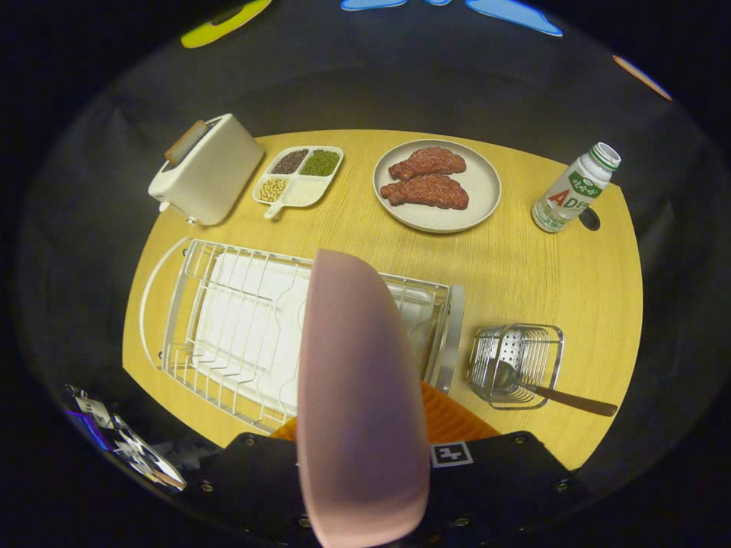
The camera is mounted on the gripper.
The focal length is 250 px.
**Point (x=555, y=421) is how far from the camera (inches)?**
Depth: 8.3 inches.

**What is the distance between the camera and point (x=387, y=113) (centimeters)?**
Estimated at 39.3 centimeters.

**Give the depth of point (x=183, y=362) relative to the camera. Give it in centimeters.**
Around 35.2 centimeters.

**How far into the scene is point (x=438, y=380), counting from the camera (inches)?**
Looks like 6.4 inches.

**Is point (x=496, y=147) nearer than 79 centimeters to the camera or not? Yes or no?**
Yes

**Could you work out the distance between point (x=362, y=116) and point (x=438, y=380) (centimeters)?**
approx 52.1 centimeters

